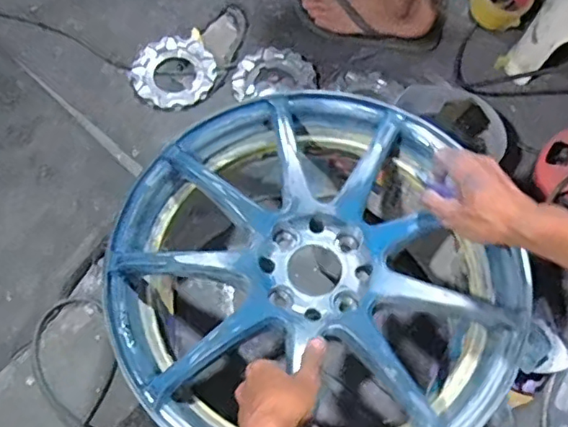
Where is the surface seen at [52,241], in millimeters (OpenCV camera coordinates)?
(-334, 40, 804)

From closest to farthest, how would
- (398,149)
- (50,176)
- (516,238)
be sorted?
(516,238) → (398,149) → (50,176)

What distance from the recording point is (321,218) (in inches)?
24.80

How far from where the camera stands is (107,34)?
97.0 centimetres

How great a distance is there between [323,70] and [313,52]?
41 mm

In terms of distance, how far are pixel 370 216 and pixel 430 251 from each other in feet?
0.338

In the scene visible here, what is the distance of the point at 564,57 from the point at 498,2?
177mm

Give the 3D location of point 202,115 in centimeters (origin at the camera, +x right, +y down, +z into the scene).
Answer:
(-13.0, -15.6, 89.3)

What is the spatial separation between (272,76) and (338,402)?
0.513 meters

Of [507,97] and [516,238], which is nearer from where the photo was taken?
[516,238]

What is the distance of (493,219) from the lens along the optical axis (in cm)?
50.7

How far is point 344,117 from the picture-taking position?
2.241 ft

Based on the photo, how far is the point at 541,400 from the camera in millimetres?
704

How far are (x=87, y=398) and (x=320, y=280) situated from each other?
0.338 m

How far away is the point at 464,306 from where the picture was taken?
1.821ft

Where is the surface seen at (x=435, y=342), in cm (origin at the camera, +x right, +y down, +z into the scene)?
(20.7, 17.6, 76.3)

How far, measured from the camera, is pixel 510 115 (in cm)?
88.4

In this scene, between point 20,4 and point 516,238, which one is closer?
point 516,238

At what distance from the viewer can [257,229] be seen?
0.613 metres

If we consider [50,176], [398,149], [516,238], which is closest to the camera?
[516,238]

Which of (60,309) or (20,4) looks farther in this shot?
(20,4)

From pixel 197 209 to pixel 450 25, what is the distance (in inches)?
22.31

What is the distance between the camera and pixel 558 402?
672 mm
